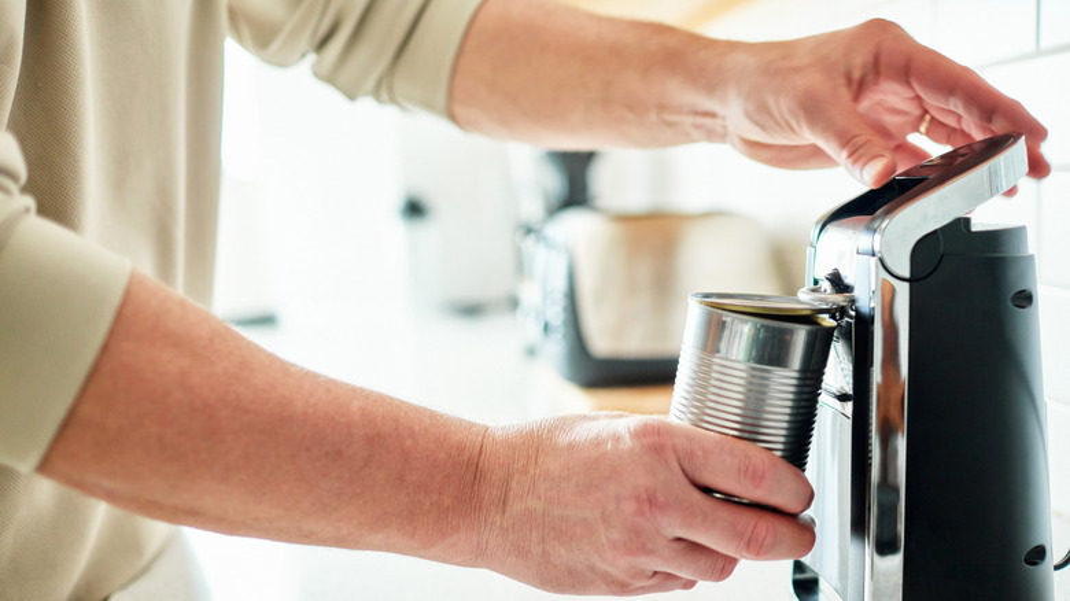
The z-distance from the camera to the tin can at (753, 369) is 53.7 cm.
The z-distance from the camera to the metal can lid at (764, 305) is 55.4 cm.
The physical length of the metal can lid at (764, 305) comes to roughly 7.3 cm.
